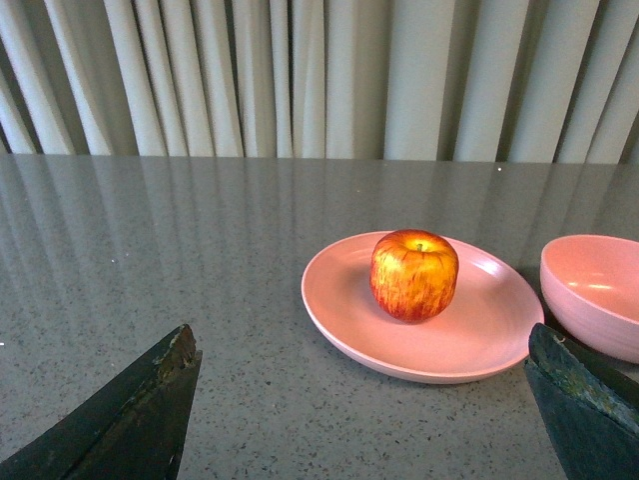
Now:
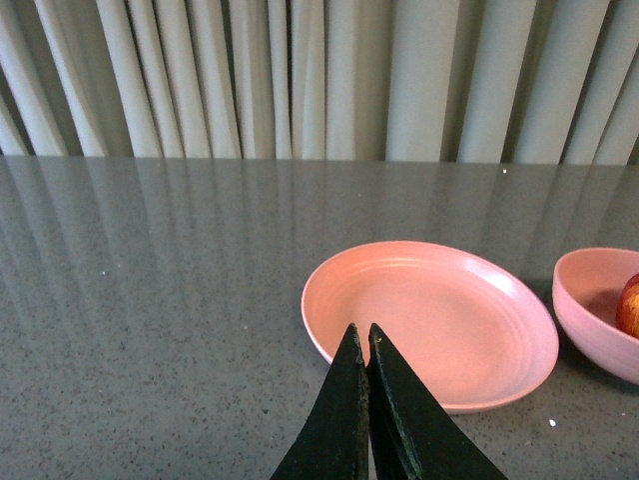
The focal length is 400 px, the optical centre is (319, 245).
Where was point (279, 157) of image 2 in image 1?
[280, 155]
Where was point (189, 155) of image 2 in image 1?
[192, 153]
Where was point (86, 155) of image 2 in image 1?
[92, 154]
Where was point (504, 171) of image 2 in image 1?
[499, 169]
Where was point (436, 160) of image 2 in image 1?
[433, 159]
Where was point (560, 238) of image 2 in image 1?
[551, 230]
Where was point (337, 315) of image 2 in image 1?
[336, 298]
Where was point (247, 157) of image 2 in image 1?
[249, 155]
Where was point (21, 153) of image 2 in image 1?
[29, 151]
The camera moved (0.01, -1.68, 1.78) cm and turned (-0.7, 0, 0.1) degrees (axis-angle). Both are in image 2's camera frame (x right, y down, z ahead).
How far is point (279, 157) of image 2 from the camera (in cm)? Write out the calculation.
Same point in image 1: (280, 155)
Lens distortion: small
Corrected for the turn = (280, 155) rotated by (0.7, 0, -0.1) degrees = (280, 150)
Shift in y = 150 − 157 = -7 px, too small to triangulate
Depth by eye ≈ 70.2 cm
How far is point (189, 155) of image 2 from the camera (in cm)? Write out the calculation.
Same point in image 1: (192, 153)
Lens distortion: small
Corrected for the turn = (192, 153) rotated by (0.7, 0, -0.1) degrees = (191, 148)
Shift in y = 148 − 155 = -7 px, too small to triangulate
Depth by eye ≈ 69.6 cm
